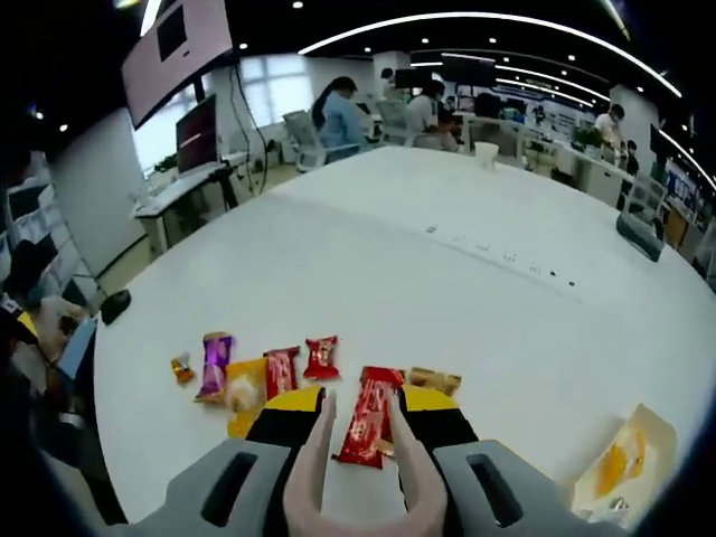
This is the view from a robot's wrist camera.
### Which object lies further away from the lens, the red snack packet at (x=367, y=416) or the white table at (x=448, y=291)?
The white table is farther.

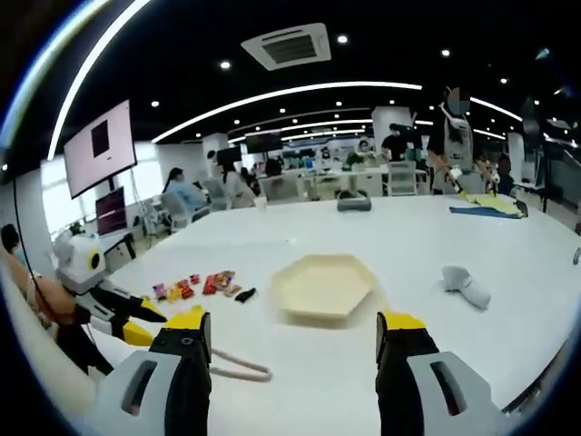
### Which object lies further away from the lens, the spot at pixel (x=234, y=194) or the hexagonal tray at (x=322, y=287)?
The spot at pixel (x=234, y=194) is farther.

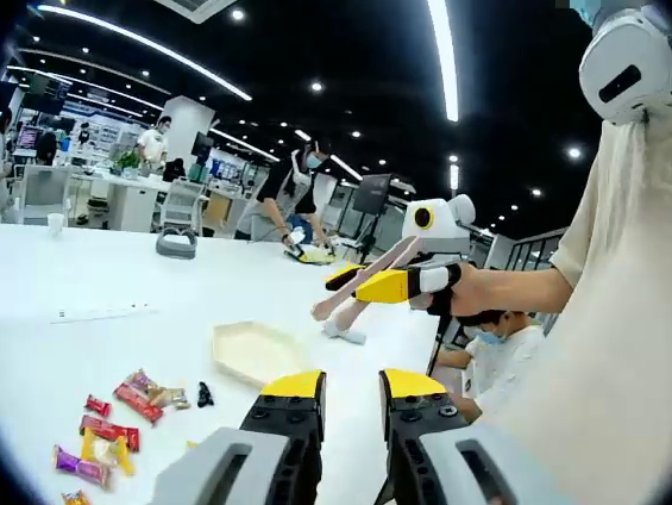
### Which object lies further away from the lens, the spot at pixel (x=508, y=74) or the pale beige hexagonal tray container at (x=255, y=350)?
The spot at pixel (x=508, y=74) is farther.

